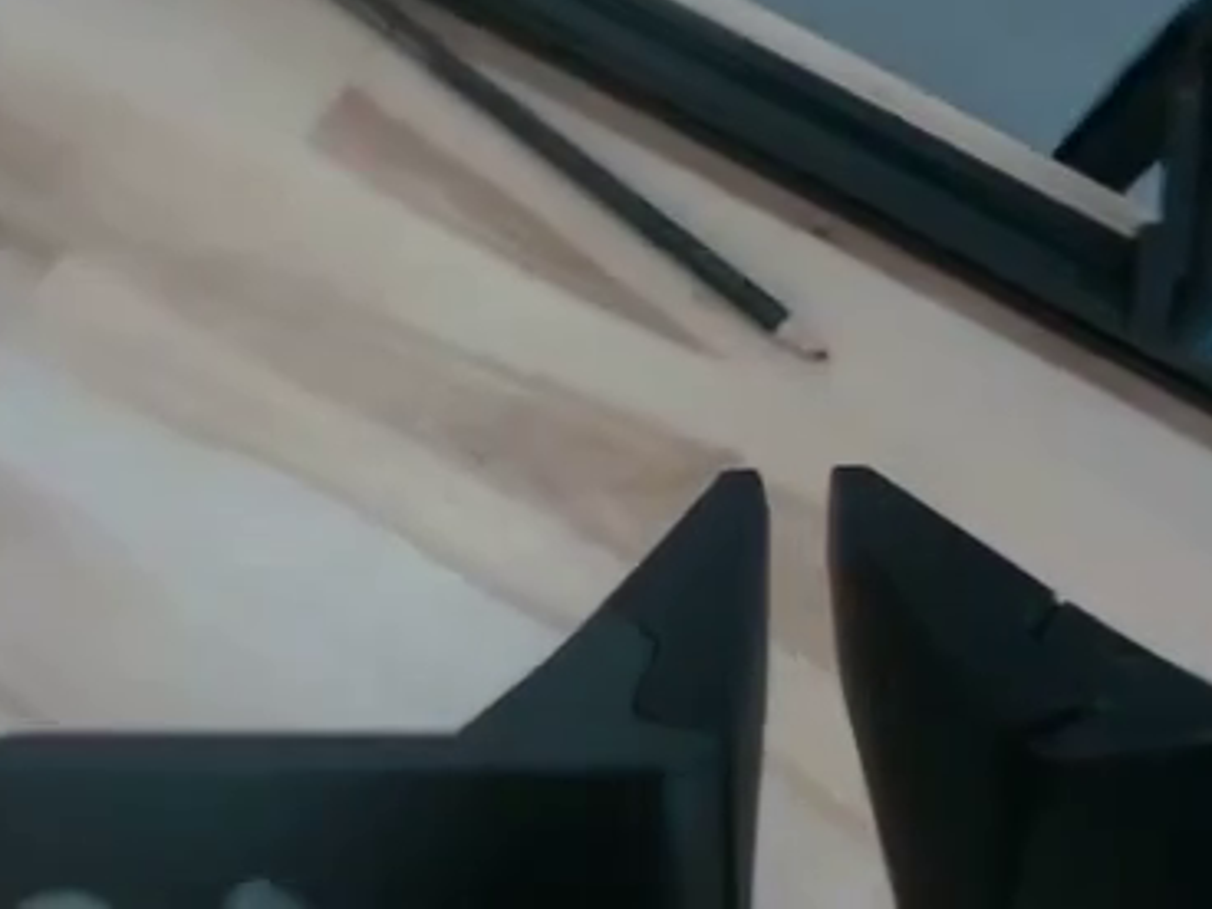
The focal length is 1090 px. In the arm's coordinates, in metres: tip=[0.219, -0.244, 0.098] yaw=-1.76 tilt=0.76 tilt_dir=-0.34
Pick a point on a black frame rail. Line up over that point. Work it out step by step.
Black frame rail: pixel (726, 54)
Going straight down, the gripper lands at: (652, 624)
Gap right in the image ≈ 0.016 m
Gap up in the image ≈ 0.131 m
Image right, in the arm's axes = (cos(yaw), sin(yaw)) = (cos(-1.76), sin(-1.76)) = (-0.188, -0.982)
Image up, in the arm's axes = (-sin(yaw), cos(yaw)) = (0.982, -0.188)
Move = gap right × image right + gap up × image up = 0.016 × (-0.188, -0.982) + 0.131 × (0.982, -0.188) = (0.126, -0.040) m
New position = tip + move = (0.219, -0.244) + (0.126, -0.040) = (0.345, -0.284) m
Length of the move = √(0.126² + (-0.040)²) = 0.132 m
Lined up before moving (within 0.02 m)? 0.132 ≥ 0.02, so no
